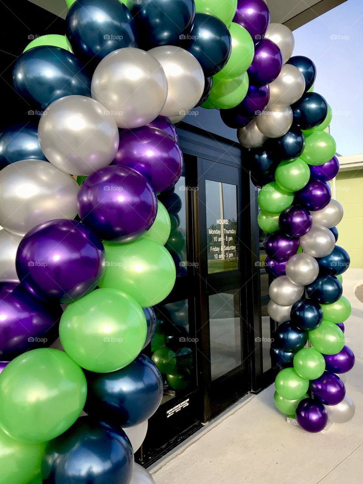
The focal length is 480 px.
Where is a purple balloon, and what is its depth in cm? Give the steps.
Pixel: (60, 260)
Endpoints: (16, 267), (103, 253)
Apparent size = √((103 - 16)² + (267 - 253)²) = 88 px
Real size ≈ 26.0 cm
Depth = focal length × real size / apparent size = 480 × 26.0 / 88 = 141.8 cm
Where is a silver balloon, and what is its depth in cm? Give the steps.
Pixel: (78, 134)
Endpoints: (45, 110), (111, 160)
Apparent size = √((111 - 45)² + (160 - 110)²) = 83 px
Real size ≈ 26.6 cm
Depth = focal length × real size / apparent size = 480 × 26.6 / 83 = 153.8 cm
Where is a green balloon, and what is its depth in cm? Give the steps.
Pixel: (103, 330)
Endpoints: (62, 343), (144, 317)
Apparent size = √((144 - 62)² + (343 - 317)²) = 86 px
Real size ≈ 25.8 cm
Depth = focal length × real size / apparent size = 480 × 25.8 / 86 = 144.0 cm
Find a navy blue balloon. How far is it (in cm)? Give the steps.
Pixel: (125, 393)
Endpoints: (84, 408), (162, 379)
Apparent size = √((162 - 84)² + (408 - 379)²) = 83 px
Real size ≈ 26.0 cm
Depth = focal length × real size / apparent size = 480 × 26.0 / 83 = 150.4 cm
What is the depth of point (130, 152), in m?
1.705
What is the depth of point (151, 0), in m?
1.748
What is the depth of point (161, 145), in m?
1.736
